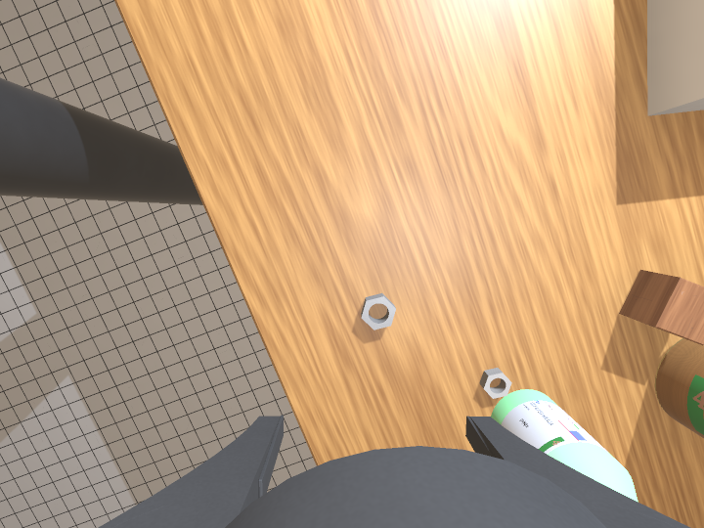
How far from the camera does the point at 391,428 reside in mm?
254

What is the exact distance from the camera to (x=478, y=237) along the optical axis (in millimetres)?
237

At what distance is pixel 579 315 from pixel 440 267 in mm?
96

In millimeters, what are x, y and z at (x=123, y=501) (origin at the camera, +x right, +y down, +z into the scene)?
(-597, 620, 986)

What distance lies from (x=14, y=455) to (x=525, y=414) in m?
1.284

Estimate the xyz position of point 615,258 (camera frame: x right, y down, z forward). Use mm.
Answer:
(167, -3, 239)

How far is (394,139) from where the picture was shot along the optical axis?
229 mm

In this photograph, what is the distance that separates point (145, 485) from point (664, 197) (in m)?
1.213

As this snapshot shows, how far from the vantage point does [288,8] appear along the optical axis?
0.716 feet

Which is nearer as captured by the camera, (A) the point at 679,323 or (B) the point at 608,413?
(A) the point at 679,323

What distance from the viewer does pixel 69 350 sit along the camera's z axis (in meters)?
0.929

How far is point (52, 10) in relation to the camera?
824 mm

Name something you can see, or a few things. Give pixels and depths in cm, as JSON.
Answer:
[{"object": "cube", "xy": [667, 305], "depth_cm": 21.2}, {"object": "bottle", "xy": [560, 438], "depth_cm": 19.8}, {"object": "nut", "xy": [381, 321], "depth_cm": 23.7}]

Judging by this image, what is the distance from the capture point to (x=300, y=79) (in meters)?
0.224

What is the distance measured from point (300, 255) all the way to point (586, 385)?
0.207 metres

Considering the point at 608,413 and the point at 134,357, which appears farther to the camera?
the point at 134,357

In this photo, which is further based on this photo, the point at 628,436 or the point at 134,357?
the point at 134,357

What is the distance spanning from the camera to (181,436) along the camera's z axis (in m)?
0.962
